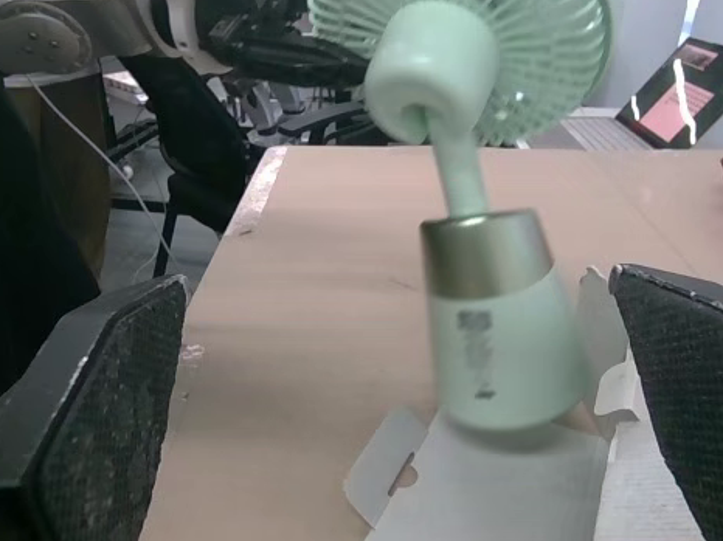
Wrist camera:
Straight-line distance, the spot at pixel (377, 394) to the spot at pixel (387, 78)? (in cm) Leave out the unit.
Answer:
18.2
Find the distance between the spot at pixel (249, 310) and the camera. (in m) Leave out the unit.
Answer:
0.427
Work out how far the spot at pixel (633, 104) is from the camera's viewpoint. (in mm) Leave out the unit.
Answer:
1080
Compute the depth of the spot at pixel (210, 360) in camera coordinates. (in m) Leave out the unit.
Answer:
0.379
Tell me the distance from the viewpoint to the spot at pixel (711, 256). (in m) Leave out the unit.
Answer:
0.510
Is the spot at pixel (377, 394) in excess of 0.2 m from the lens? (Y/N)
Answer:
Y.
